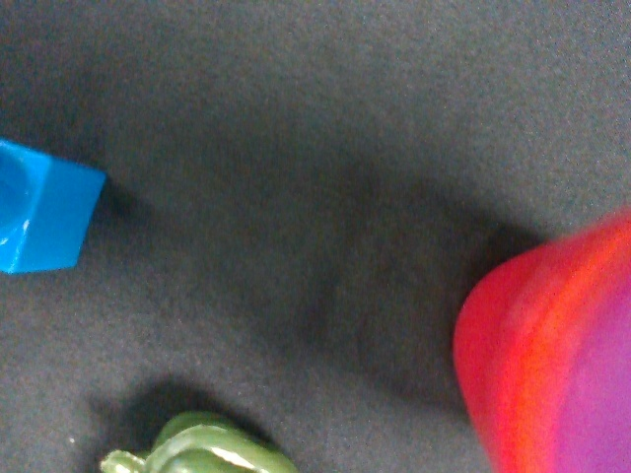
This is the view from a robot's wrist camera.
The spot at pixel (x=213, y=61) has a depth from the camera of 18.6 cm.
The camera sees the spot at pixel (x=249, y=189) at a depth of 18.6 cm.
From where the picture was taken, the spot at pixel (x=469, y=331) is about 15.2 cm away.
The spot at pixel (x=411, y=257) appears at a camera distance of 18.4 cm.
